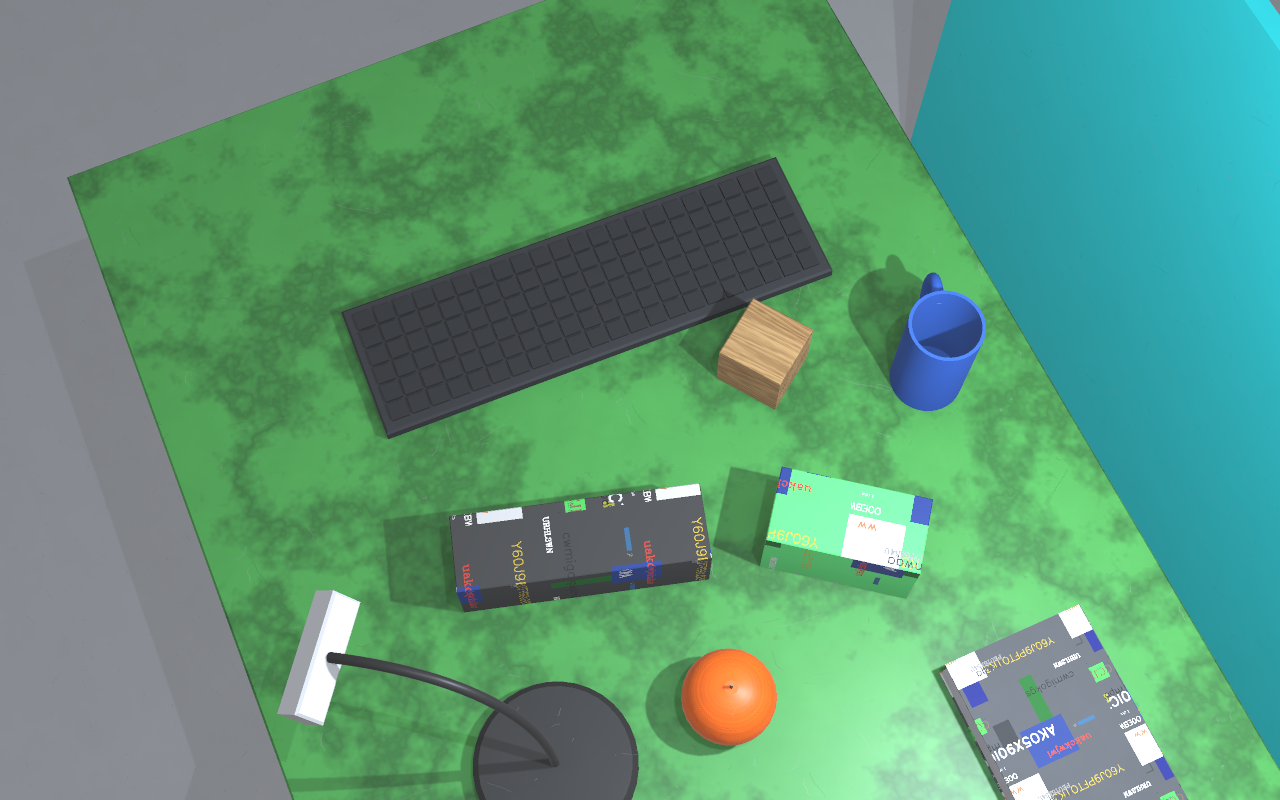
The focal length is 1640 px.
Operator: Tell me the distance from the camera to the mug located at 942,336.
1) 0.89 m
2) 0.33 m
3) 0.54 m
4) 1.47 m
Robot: 4) 1.47 m
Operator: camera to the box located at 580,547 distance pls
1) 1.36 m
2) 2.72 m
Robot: 1) 1.36 m
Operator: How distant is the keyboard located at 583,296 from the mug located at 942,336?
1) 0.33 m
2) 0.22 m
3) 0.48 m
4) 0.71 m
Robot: 1) 0.33 m
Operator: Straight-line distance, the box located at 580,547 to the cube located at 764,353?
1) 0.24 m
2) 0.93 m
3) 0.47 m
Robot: 1) 0.24 m
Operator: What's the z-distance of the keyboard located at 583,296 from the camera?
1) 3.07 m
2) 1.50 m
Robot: 2) 1.50 m
